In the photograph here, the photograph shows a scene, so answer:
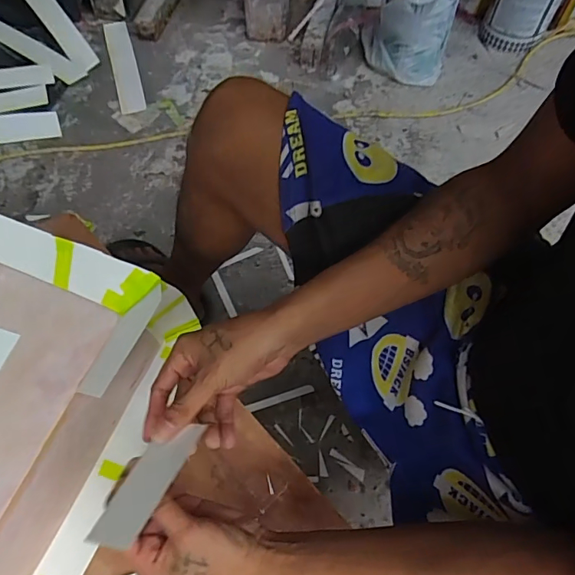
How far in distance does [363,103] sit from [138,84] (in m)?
0.567

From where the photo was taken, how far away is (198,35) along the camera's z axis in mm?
1302

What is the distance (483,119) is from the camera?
115.0 centimetres

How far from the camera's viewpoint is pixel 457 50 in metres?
1.264

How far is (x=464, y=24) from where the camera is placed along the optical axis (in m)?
1.295

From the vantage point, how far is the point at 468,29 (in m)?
1.289

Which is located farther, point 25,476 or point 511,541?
point 25,476

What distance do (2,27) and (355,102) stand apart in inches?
36.69

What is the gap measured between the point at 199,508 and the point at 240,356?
0.143 m

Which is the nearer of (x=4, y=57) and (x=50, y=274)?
(x=50, y=274)

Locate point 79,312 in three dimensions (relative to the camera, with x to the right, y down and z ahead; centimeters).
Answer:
(-21.2, 2.6, 45.6)

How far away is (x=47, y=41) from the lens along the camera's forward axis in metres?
1.221

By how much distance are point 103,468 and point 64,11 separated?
125.8 centimetres

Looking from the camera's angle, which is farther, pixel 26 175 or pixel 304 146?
pixel 26 175

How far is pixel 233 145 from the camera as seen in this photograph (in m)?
0.409

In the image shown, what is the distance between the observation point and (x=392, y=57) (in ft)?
3.792

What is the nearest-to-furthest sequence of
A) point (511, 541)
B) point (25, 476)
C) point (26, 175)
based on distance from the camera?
point (511, 541), point (25, 476), point (26, 175)

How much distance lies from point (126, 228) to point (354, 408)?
69.8cm

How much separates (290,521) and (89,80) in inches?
46.02

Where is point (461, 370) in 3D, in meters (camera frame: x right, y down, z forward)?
(0.165, 0.080, 0.432)

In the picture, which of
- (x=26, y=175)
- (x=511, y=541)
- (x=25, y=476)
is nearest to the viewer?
(x=511, y=541)

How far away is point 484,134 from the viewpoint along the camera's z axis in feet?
3.696

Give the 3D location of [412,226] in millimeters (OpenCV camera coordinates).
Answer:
(105, -50, 393)
